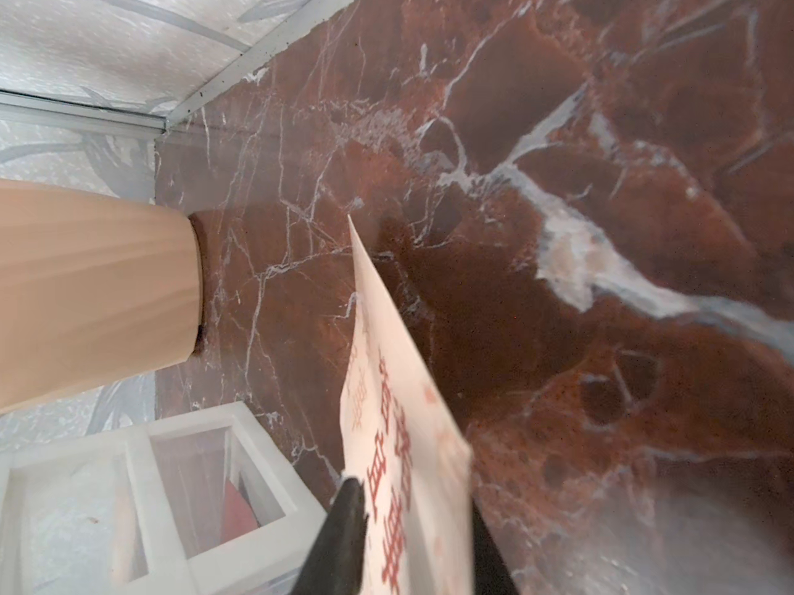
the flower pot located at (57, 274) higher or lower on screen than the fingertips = higher
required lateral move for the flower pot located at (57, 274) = left
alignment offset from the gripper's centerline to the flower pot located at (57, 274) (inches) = left 11, then down 3
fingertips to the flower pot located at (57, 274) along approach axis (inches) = 9
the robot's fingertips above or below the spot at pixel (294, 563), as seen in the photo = above
